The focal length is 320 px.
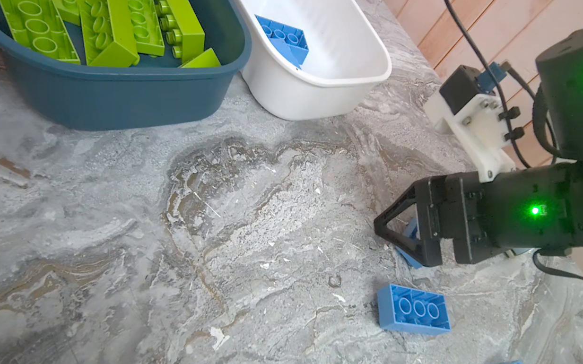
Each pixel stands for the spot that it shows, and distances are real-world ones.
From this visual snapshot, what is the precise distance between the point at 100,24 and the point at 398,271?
1.041 feet

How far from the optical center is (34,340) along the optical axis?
174 millimetres

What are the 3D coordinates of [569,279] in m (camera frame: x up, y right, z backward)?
(-0.133, 0.406, -0.417)

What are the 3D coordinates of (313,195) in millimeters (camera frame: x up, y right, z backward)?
(-14, 22, -302)

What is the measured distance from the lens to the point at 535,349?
0.318 m

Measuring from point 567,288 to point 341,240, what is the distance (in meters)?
0.374

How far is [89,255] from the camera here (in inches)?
8.09

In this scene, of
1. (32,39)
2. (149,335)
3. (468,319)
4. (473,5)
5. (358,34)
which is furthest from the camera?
(473,5)

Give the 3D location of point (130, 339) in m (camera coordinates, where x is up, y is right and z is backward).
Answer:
(-0.088, -0.095, -0.189)

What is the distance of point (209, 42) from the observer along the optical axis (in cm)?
31.2

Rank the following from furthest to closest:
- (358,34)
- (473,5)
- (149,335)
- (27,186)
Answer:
1. (473,5)
2. (358,34)
3. (27,186)
4. (149,335)

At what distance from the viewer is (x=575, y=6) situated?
0.453m

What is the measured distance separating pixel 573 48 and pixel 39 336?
12.02 inches

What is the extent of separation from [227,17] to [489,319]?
0.376 meters

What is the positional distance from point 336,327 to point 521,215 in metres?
0.156

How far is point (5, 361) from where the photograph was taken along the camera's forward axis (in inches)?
6.52

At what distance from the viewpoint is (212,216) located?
251mm

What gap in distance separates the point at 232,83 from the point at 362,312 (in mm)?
239

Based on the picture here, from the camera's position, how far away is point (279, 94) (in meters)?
0.302

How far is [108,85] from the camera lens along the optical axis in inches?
8.19

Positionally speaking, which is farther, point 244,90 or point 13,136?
point 244,90

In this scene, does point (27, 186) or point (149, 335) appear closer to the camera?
point (149, 335)

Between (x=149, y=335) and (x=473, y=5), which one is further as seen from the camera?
(x=473, y=5)
